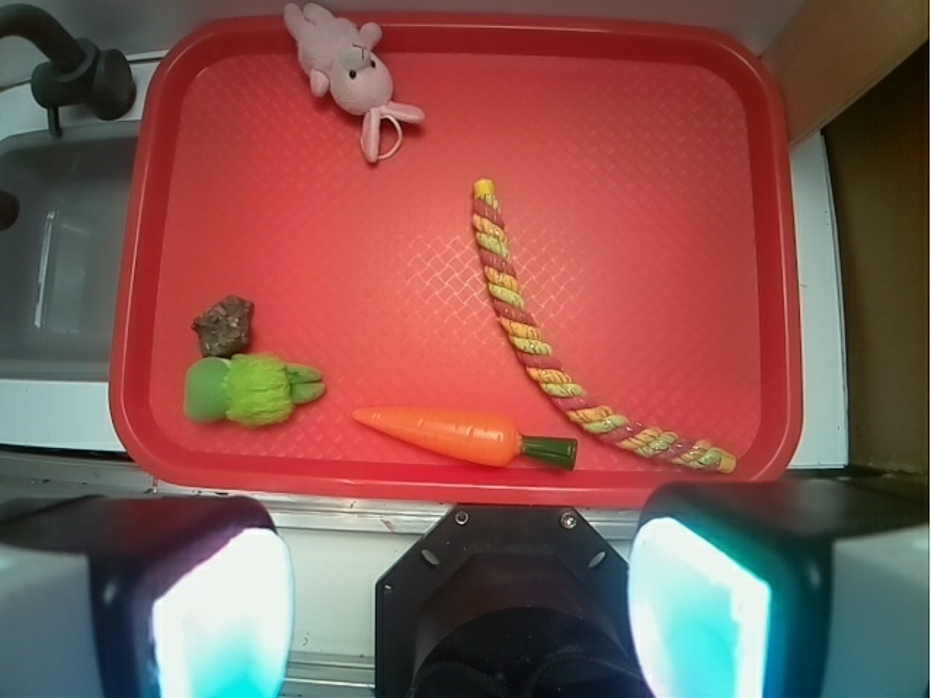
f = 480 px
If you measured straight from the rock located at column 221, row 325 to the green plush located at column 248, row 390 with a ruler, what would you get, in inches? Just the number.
1.7

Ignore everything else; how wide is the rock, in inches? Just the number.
1.3

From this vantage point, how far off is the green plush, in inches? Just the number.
10.4

